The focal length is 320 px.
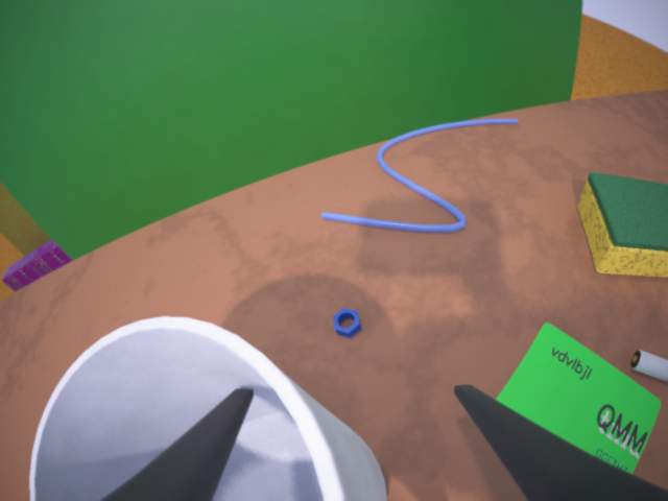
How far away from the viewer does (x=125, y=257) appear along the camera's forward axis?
246 millimetres

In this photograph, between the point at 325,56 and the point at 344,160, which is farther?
the point at 325,56

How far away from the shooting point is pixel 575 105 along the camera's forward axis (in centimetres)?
25.6

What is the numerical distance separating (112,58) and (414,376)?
53.6 centimetres

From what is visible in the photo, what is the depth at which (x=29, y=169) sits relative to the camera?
40.1 centimetres

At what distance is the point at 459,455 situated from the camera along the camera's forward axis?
113mm

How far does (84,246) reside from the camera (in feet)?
1.848

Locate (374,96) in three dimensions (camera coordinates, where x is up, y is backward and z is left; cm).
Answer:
(25.9, -50.2, -6.8)

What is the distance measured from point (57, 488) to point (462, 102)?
2.241ft

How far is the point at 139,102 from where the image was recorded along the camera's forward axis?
15.96 inches

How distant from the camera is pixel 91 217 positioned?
0.521 meters

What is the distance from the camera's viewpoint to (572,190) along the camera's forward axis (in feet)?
0.618

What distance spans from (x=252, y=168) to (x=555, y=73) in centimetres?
66.7

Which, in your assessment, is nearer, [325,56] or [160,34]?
[160,34]

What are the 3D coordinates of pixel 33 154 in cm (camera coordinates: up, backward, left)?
(17.1, -38.7, 53.7)

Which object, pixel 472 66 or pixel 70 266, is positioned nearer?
pixel 70 266

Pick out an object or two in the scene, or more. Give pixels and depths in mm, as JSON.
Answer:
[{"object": "card", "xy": [581, 399], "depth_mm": 110}, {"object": "nut", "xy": [343, 316], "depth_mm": 167}, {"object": "battery", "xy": [650, 364], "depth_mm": 98}, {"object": "sponge", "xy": [626, 224], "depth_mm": 126}]

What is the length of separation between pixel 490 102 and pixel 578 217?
19.15 inches
